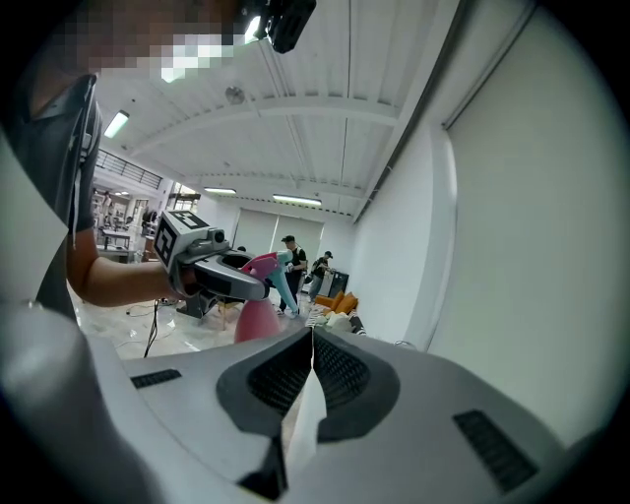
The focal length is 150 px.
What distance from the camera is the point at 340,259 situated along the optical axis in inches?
171.21

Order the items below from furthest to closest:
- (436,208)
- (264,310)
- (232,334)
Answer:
1. (232,334)
2. (436,208)
3. (264,310)

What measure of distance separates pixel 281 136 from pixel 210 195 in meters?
4.105

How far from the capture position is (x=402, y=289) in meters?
0.929

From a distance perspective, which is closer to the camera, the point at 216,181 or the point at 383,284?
the point at 383,284

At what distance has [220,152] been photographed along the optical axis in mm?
2313

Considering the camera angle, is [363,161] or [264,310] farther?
[363,161]

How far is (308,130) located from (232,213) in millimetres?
4145

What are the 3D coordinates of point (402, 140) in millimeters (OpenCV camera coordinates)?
(1020, -1292, 1342)

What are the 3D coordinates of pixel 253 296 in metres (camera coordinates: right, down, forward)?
(-0.071, 0.053, 0.161)

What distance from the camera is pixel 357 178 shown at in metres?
2.520

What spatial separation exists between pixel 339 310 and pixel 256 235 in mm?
3693

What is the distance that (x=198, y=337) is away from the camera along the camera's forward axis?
54.22 inches

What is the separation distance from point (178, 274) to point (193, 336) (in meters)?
2.026

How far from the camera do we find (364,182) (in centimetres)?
259.7

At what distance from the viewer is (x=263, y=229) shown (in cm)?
469.0

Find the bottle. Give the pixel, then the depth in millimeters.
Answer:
(255, 316), 168 millimeters

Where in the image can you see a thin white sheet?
[300, 418]

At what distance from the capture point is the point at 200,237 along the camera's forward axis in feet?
0.616
